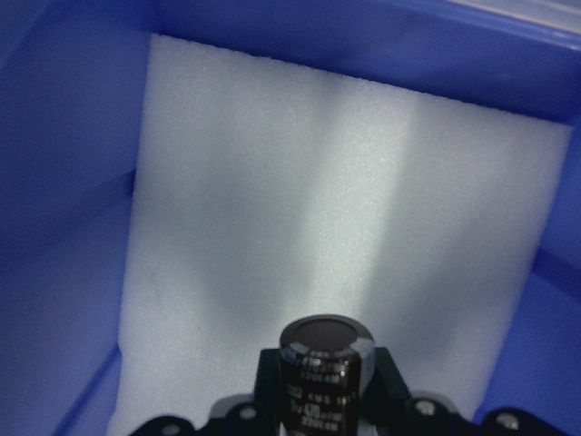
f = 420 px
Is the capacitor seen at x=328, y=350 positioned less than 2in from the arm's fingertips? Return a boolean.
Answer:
true
